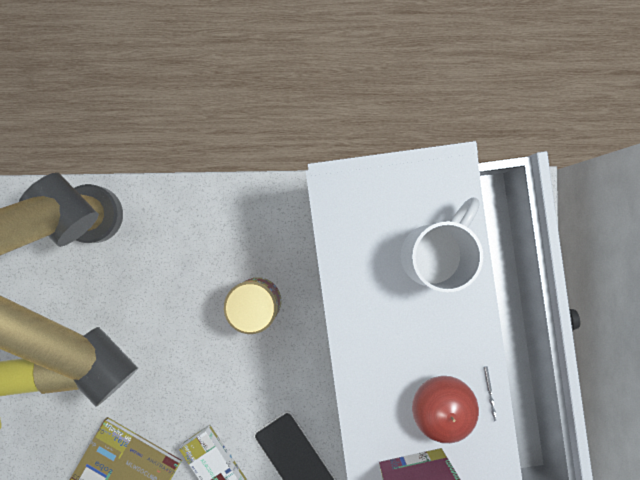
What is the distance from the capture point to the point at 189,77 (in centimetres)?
187.6

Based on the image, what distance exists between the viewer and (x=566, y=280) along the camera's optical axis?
3.411ft

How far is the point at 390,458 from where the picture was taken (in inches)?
26.62

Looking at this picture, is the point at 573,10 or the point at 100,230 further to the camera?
the point at 573,10

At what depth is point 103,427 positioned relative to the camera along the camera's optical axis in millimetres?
926

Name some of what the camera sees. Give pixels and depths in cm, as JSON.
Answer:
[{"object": "mug", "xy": [445, 252], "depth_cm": 67.4}]

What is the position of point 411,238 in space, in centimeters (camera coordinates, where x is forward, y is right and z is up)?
(63.2, 9.6, 0.2)

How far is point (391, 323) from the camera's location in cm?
67.7

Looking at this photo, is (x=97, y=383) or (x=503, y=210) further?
(x=503, y=210)

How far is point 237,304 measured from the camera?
0.83 m

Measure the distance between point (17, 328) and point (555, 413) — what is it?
63.4 cm

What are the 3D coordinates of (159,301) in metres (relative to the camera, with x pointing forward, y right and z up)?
(0.943, -0.251, -0.096)

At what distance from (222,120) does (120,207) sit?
99.8 cm

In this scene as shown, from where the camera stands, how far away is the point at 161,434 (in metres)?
0.94

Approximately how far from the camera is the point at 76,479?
0.93 meters

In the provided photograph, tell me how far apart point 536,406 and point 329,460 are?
0.33 meters

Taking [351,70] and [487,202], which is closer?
[487,202]

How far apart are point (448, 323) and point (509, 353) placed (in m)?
0.17
